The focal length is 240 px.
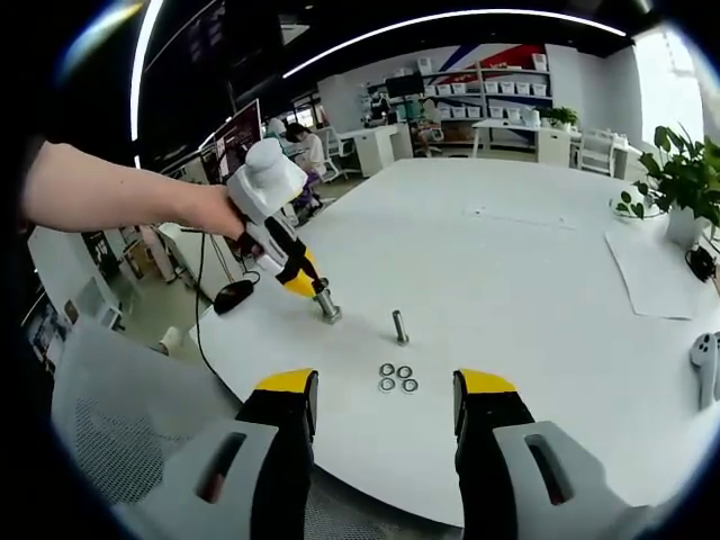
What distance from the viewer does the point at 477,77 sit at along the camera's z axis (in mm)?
3518

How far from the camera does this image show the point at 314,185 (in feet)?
8.920

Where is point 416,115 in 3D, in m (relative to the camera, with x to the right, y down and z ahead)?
(0.701, -2.686, 3.494)

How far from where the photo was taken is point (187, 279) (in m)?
2.223

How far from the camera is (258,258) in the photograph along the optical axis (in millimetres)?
249

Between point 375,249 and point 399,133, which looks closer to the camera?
point 375,249

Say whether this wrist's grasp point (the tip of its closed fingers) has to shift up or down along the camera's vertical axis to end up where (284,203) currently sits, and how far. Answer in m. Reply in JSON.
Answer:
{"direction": "up", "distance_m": 0.124}

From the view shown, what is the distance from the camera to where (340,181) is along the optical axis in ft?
13.172

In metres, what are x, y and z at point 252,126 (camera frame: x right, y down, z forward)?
(-0.369, -0.421, 0.540)

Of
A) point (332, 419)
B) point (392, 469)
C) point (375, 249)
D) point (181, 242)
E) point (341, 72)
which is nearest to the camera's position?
point (392, 469)

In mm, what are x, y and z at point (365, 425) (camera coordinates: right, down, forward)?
(-13, 177, 224)

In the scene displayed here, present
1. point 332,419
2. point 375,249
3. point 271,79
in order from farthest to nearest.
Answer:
point 271,79
point 375,249
point 332,419

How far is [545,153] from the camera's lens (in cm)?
202.0

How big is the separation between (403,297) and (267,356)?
241mm

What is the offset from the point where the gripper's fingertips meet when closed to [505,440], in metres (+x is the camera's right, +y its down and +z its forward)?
(0.027, -0.004, -0.079)

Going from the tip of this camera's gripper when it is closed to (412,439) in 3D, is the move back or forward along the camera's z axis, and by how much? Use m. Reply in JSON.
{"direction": "forward", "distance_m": 0.073}

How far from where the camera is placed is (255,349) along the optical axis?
34.7 centimetres

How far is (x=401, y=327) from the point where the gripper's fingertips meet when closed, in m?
0.158

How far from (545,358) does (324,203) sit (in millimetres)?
3100

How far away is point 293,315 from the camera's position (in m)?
0.396

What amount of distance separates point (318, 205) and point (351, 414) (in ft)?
9.013

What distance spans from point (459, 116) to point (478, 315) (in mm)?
5583

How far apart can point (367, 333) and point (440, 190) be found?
0.541 meters

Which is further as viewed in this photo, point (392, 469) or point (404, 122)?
point (404, 122)

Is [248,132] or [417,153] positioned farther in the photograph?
[417,153]

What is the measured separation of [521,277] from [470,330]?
14.1 centimetres

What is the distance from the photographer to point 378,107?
4.184 m
